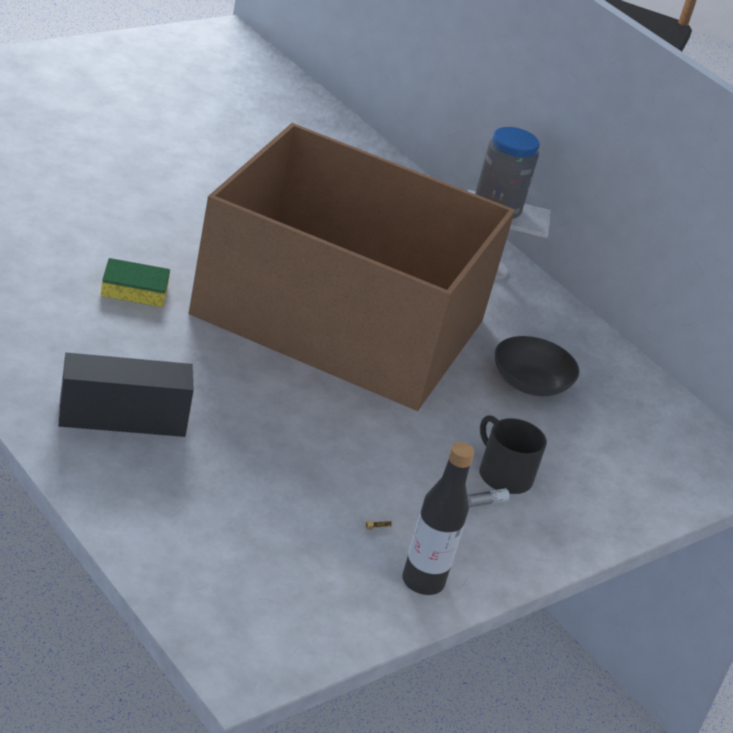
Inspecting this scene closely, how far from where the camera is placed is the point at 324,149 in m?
2.733

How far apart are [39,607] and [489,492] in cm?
94.0

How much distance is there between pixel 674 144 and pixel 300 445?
0.778m

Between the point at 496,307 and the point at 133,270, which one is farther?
the point at 496,307

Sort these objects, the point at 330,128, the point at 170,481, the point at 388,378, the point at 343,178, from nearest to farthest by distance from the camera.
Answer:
1. the point at 170,481
2. the point at 388,378
3. the point at 343,178
4. the point at 330,128

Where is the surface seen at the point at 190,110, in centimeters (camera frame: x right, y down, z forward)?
(-33.5, -48.6, 316.1)

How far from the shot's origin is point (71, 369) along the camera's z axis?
2.322 m

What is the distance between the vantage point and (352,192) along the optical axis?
2752mm

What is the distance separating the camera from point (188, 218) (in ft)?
9.377

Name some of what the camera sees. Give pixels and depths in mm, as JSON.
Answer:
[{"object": "bolt", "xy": [377, 524], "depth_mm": 2310}, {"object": "block", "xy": [125, 394], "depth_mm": 2333}]

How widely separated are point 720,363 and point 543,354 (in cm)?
28.3

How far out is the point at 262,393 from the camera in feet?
8.231

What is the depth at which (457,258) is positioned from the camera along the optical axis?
2735mm

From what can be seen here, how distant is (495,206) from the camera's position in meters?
2.659

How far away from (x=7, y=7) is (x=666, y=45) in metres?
2.611

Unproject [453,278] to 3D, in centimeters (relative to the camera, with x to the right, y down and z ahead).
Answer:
(14.4, -14.6, 275.7)

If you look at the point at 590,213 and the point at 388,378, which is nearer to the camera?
the point at 388,378

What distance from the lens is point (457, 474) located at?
212.3cm
